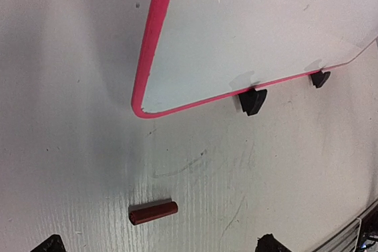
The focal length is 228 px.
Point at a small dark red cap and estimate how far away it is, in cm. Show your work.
Location: (153, 213)
Opposite edges: (129, 219), (177, 205)
Apparent size = √((177 - 129)² + (219 - 205)²) = 50 px
Actual size ≈ 4.4 cm
Depth = focal length · actual size / apparent size = 228 · 4.4 / 50 = 20.1 cm
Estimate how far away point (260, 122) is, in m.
0.241
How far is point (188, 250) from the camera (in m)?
0.208
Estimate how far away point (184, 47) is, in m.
0.107
